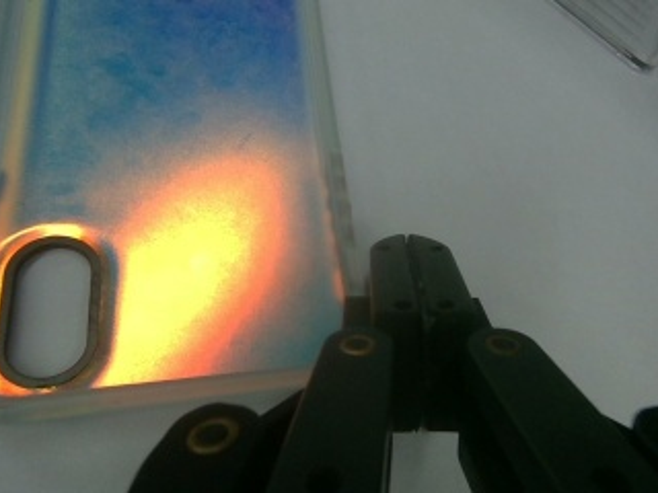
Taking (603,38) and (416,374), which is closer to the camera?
(416,374)

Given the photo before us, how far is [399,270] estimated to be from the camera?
85 millimetres

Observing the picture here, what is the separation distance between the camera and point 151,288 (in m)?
0.098

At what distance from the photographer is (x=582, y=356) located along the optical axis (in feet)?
0.400

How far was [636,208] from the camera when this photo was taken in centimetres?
15.0

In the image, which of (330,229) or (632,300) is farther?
(632,300)

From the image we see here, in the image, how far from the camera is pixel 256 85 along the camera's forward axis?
0.123m

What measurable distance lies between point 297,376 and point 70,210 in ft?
0.196

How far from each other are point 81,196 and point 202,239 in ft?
0.088

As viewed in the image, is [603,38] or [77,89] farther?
[603,38]

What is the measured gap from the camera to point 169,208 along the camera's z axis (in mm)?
105

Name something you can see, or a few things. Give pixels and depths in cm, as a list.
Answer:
- case (151, 194): 10.5 cm

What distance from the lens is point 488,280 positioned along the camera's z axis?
12.2 centimetres

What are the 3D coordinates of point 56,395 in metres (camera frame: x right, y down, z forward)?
(-0.051, 0.028, 0.087)

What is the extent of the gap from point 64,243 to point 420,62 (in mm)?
114

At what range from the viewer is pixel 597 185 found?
0.148m

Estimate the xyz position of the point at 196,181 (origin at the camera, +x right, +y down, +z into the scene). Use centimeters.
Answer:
(-3.1, -1.5, 10.9)

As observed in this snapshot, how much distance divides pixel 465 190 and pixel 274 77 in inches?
2.52
